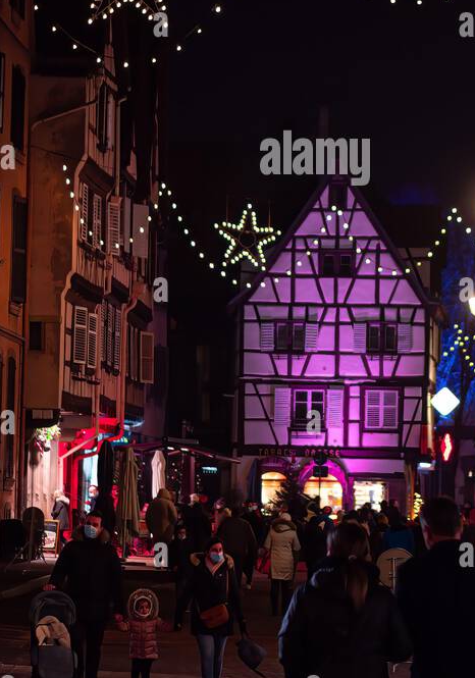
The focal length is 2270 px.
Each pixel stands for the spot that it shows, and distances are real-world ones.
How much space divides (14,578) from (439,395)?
27.0 meters

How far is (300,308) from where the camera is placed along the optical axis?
78.2 meters

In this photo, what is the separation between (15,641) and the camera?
90.2ft

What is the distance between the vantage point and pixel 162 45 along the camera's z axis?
219 feet

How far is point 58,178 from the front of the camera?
2084 inches

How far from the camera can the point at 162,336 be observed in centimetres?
7914

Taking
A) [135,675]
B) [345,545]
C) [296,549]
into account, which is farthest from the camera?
[296,549]

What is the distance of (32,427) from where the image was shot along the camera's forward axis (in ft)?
177

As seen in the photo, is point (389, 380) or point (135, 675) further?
point (389, 380)

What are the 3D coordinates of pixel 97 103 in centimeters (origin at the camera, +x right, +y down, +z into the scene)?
(-343, -575, 5550)

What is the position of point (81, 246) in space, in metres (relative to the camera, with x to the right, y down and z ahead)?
(-3.74, -2.22, 54.44)

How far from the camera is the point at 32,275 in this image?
5329 centimetres

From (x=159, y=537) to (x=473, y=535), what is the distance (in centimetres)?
933

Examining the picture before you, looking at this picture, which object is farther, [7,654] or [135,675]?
[7,654]

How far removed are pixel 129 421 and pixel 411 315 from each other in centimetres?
1433

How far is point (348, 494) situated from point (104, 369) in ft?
59.3

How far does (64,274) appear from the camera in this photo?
175ft

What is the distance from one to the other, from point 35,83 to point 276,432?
2659cm

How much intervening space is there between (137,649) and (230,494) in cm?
2214

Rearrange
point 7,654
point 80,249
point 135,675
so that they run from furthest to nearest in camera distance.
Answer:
point 80,249, point 7,654, point 135,675

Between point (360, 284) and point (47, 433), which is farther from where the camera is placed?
point (360, 284)

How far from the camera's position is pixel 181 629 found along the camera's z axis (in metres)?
32.0

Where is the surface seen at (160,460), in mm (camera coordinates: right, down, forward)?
(-2471, 3894, 73669)
